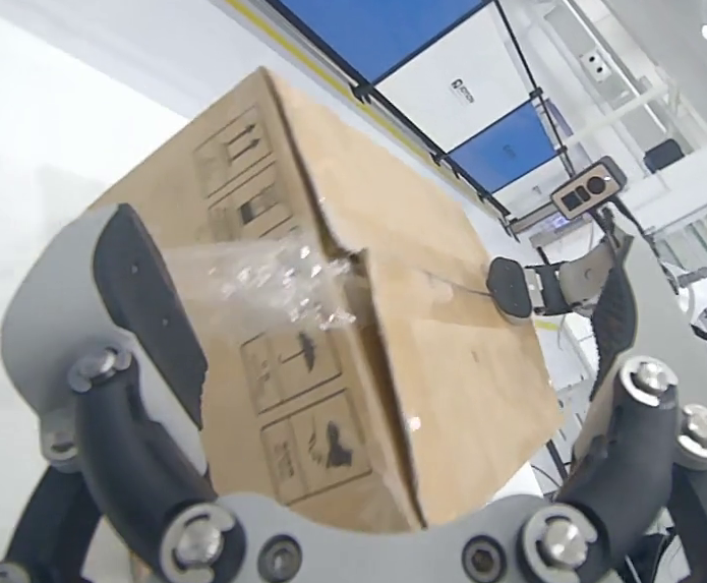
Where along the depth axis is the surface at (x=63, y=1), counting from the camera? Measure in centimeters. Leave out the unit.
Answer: 128
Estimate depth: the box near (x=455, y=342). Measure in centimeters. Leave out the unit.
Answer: 29
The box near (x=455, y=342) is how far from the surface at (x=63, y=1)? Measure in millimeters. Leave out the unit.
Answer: 1580
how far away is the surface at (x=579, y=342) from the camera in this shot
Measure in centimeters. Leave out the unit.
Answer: 163
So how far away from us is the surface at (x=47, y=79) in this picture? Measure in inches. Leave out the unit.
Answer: 13
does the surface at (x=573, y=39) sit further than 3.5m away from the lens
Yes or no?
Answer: yes
